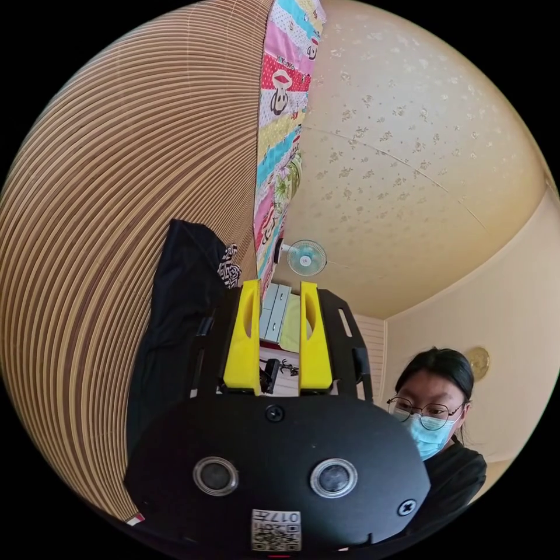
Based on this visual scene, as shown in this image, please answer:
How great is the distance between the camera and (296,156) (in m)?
0.842

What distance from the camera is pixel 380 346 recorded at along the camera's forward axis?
2.848 m

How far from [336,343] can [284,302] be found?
234.1 cm

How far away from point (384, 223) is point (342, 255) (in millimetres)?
609

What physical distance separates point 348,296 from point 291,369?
1455 millimetres

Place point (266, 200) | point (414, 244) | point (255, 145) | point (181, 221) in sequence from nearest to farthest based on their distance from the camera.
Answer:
point (181, 221) < point (255, 145) < point (266, 200) < point (414, 244)

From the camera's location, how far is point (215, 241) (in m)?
0.286

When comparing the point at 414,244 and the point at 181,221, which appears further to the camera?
the point at 414,244

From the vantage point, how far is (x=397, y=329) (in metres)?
2.605

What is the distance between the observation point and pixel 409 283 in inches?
72.02

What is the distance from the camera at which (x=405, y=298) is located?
2.187 meters

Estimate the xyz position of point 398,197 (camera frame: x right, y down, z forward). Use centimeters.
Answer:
(88.8, -67.6, 96.1)

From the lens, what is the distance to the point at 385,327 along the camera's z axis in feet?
9.732

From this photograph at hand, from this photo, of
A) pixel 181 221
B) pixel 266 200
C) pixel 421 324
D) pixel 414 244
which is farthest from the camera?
pixel 421 324

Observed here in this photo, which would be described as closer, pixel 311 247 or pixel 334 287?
pixel 311 247

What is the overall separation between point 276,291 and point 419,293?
86.13 inches

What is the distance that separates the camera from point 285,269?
7.203 ft

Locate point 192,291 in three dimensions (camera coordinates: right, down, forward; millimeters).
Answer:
(-144, 8, 244)

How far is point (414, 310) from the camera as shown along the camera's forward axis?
227.2cm

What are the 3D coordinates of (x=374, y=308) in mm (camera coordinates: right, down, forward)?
(1696, 417, 2752)

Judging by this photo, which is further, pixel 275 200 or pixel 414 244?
pixel 414 244

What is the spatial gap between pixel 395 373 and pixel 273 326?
2.379 metres

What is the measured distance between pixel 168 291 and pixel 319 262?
1.374m
